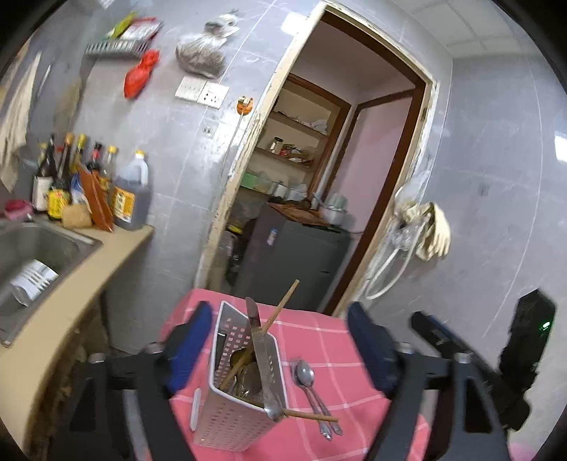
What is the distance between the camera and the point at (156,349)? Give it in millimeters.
80 millimeters
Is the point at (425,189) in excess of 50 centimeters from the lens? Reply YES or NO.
YES
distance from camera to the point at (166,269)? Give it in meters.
0.757 meters
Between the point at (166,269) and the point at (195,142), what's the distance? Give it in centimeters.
47.9 centimeters
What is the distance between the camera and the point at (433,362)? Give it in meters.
0.070 meters
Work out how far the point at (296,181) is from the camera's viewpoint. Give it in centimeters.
215.8 centimeters
